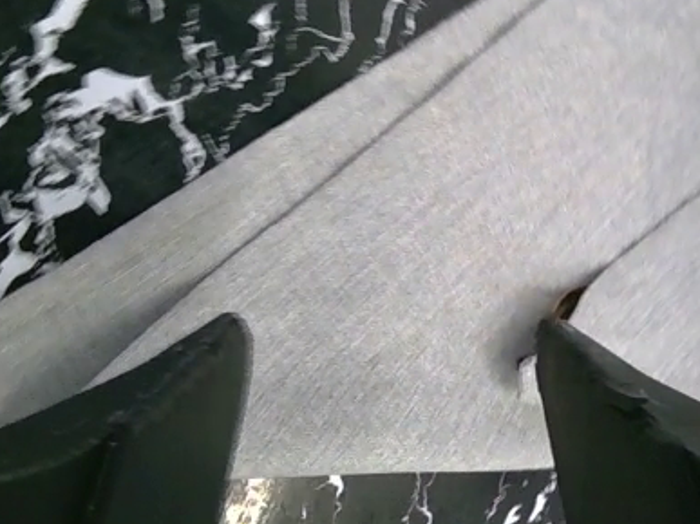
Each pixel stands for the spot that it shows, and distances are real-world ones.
Input: Can you estimate how far pixel (172, 456) is from pixel (518, 67)?
Output: 25.0 cm
Input: How far from the camera would you say pixel (28, 51) is?
Output: 20.3 cm
Input: From where this photo was taken, how far away is pixel (520, 132)?
Output: 30.9 cm
Input: Out of pixel (518, 67) and pixel (670, 102), which is closer in?
Output: pixel (518, 67)
Input: Looking at this photo, what's the depth of pixel (409, 409)?
Output: 28.4 cm
Input: Not the pixel distance, the real one: how far is pixel (409, 409) from pixel (670, 102)?
Output: 22.6 cm
